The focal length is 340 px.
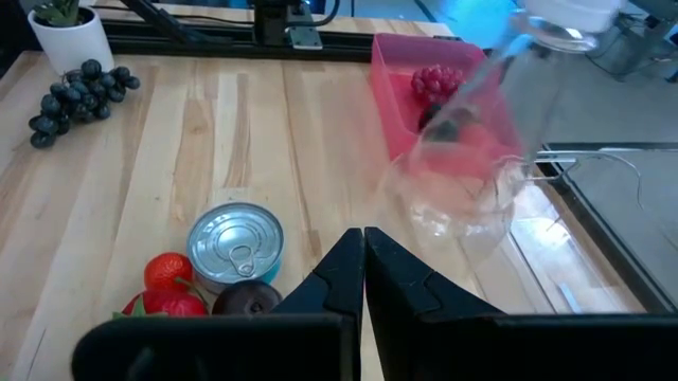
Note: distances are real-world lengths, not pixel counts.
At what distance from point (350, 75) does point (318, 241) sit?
33.4 centimetres

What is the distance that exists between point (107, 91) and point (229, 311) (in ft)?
1.132

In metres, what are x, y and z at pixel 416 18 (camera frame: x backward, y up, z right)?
(-2.958, 1.455, 0.685)

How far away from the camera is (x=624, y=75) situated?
8.951 feet

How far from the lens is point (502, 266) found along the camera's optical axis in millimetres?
377

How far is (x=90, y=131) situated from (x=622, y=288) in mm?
644

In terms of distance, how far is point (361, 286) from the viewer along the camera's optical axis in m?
0.070

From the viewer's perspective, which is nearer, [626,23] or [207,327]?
[207,327]

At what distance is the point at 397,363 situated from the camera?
0.230 feet

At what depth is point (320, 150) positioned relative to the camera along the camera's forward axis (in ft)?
1.489

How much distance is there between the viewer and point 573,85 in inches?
100.20

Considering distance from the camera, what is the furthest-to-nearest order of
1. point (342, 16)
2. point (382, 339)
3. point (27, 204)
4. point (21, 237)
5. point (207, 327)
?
1. point (342, 16)
2. point (27, 204)
3. point (21, 237)
4. point (382, 339)
5. point (207, 327)

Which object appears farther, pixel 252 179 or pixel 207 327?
pixel 252 179

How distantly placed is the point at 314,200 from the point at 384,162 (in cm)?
11.7

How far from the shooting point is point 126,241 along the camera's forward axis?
1.085ft

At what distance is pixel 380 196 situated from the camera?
0.417 meters

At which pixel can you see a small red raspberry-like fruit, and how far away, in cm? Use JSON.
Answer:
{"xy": [431, 82], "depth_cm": 52.8}

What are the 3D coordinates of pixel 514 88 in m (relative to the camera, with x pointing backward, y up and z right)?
(-0.145, 0.042, 0.075)
